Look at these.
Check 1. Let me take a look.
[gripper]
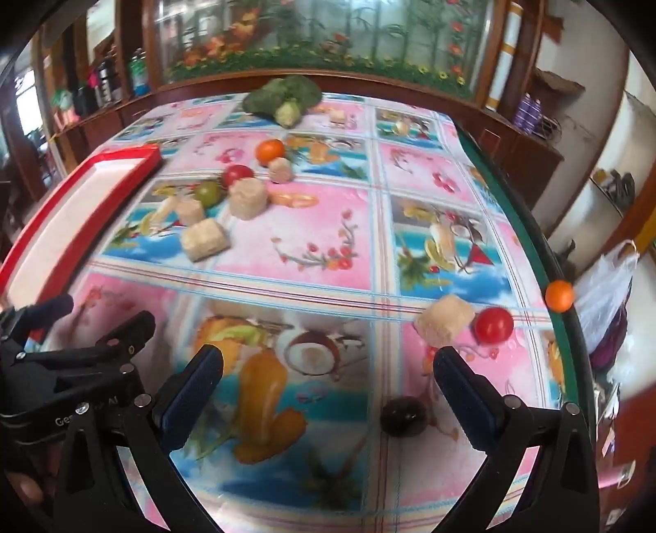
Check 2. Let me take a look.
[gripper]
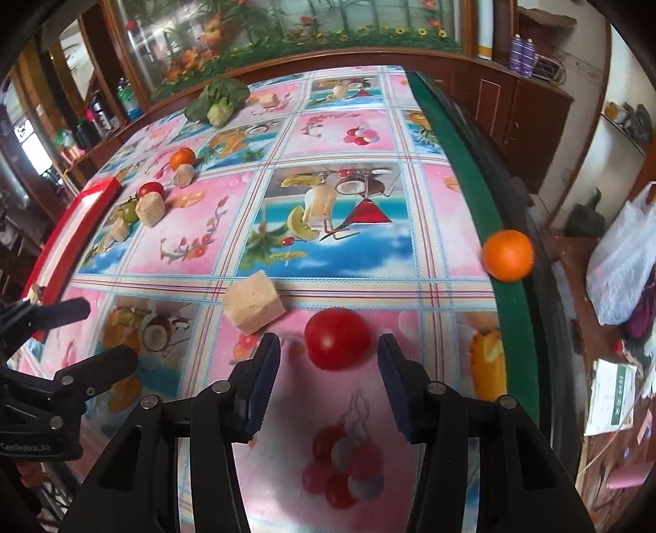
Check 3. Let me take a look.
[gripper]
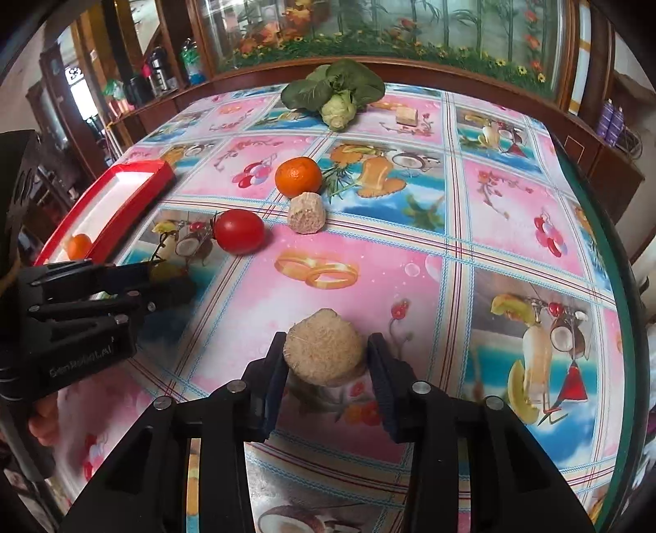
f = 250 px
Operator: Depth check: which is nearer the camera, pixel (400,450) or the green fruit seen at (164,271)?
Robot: pixel (400,450)
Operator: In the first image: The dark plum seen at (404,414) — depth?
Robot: about 11.2 cm
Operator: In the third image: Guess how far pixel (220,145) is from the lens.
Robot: about 28.5 cm
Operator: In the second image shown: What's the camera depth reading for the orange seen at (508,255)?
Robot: about 11.8 cm
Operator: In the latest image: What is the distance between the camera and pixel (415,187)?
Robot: about 19.5 cm
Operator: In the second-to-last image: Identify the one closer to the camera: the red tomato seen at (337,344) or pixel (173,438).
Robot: pixel (173,438)
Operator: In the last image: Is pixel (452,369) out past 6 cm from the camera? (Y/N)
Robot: Y
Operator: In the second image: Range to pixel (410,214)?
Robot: about 17.7 cm
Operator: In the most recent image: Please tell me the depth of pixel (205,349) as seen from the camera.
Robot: about 13.2 cm
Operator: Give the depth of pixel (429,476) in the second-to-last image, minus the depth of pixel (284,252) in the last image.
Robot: -12.5 cm
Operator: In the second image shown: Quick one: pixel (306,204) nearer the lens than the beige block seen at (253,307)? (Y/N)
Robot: N
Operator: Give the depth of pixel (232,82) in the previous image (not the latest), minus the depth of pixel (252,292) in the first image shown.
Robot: 14.2 cm
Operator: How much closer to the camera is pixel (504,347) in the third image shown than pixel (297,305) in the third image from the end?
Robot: 5.6 cm
